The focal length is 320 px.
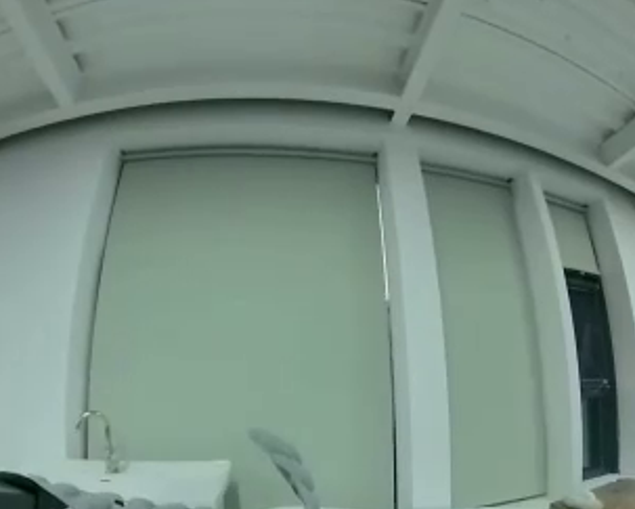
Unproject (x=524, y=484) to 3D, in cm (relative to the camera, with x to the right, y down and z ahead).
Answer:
(123.5, 122.5, 130.2)

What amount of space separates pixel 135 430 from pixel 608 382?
3105mm

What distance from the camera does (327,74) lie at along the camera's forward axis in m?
1.831

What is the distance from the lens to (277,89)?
1.764 m

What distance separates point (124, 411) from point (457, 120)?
8.008ft

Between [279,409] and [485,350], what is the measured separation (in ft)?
3.867

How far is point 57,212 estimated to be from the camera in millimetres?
1497

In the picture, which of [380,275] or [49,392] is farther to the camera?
[380,275]

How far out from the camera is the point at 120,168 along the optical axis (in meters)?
1.827

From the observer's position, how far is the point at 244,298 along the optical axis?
1564 millimetres

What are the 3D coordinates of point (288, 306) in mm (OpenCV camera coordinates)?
(-146, 255, 1574)

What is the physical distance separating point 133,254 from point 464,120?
2.038 meters

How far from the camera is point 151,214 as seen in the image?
1709 mm

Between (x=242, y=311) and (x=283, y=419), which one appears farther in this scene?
(x=242, y=311)

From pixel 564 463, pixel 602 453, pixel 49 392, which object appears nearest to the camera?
pixel 49 392

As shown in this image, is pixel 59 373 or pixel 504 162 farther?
pixel 504 162

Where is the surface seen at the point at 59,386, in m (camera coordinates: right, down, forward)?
(-1.173, 0.501, 1.114)

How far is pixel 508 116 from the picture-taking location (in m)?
1.970

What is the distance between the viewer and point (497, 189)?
2.147m

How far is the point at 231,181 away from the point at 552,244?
6.419ft

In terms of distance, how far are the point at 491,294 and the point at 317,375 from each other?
1.149 m

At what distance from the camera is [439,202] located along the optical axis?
198.9cm

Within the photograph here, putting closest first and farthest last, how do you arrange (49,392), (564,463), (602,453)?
1. (49,392)
2. (564,463)
3. (602,453)
